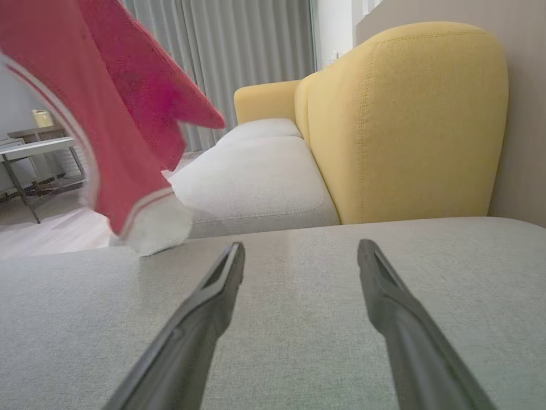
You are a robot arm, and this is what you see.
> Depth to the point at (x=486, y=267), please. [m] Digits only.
0.292
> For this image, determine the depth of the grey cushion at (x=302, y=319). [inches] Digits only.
10.1
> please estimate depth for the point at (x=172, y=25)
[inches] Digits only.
133.9
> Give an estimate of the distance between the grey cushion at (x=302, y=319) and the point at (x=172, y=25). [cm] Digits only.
397.9
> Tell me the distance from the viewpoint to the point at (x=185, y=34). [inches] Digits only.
134.8
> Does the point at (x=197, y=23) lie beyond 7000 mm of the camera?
nope
